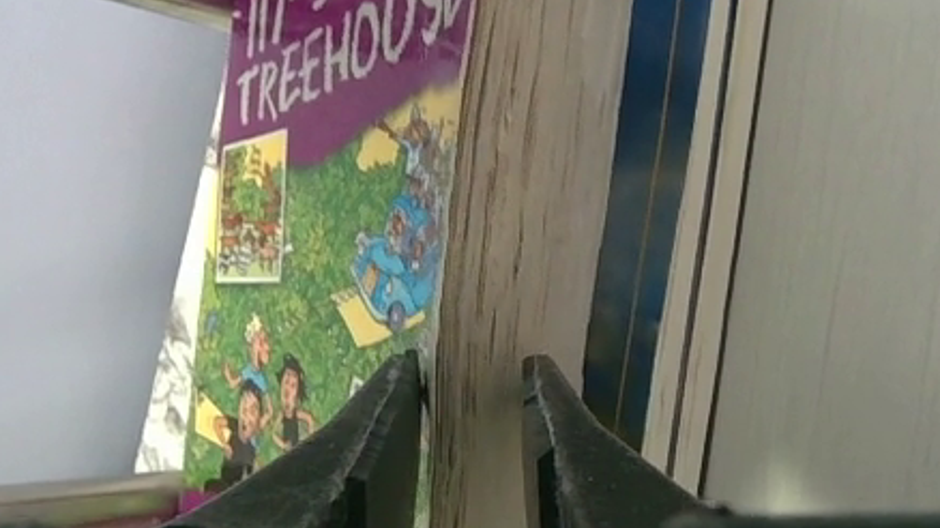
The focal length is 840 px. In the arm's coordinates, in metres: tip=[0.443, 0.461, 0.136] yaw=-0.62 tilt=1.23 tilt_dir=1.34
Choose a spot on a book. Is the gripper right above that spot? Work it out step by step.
Book: at (413, 204)
Going straight down, the gripper lands at: (469, 376)
Error right in the image ≈ -0.011 m
Error up in the image ≈ 0.033 m
Image right, in the arm's axes = (cos(yaw), sin(yaw)) = (cos(-0.62), sin(-0.62)) = (0.814, -0.581)
Image up, in the arm's axes = (-sin(yaw), cos(yaw)) = (0.581, 0.814)
Move = error right * image right + error up * image up = -0.011 * (0.814, -0.581) + 0.033 * (0.581, 0.814) = (0.010, 0.033) m
Target = tip + move = (0.443, 0.461) + (0.010, 0.033) = (0.453, 0.494) m
Length of the move = sqrt(0.010^2 + 0.033^2) = 0.034 m
Lined up (within 0.02 m)? 0.034 >= 0.02, so no
